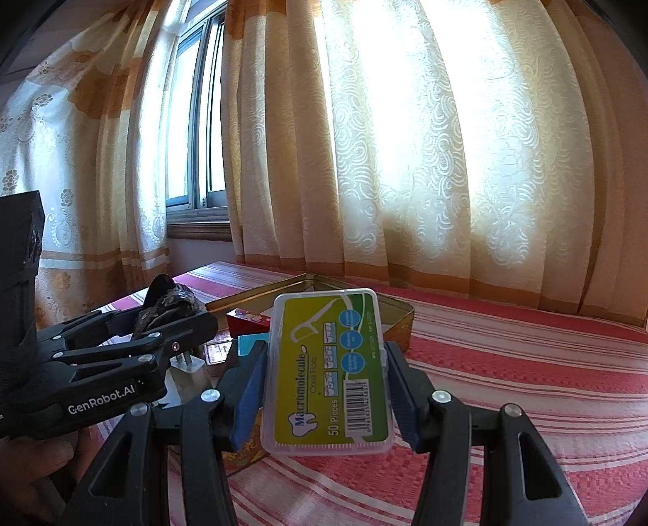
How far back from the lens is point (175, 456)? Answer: 13.2 cm.
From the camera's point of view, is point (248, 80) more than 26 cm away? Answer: Yes.
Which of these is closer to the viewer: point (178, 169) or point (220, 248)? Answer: Point (220, 248).
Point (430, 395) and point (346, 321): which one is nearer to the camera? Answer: Point (430, 395).
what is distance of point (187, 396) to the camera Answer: 18.1 cm.
